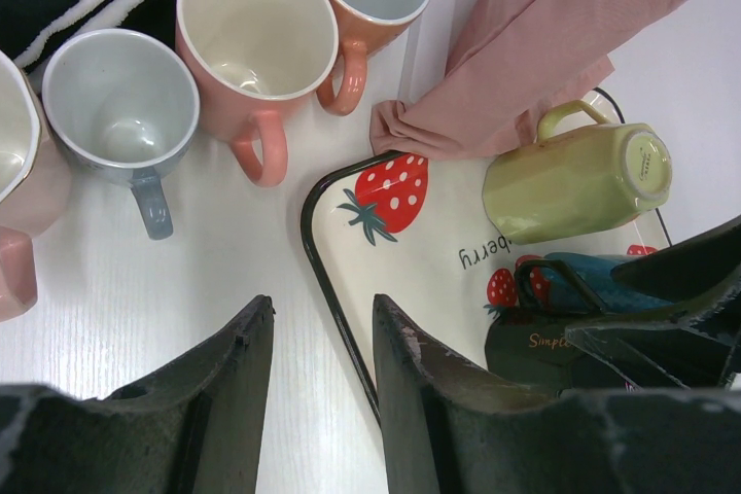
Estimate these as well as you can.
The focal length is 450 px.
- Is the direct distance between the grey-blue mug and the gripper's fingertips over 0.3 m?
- Nope
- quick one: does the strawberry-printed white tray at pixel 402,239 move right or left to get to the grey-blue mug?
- Left
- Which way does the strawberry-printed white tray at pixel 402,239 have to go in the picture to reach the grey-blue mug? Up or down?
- Up
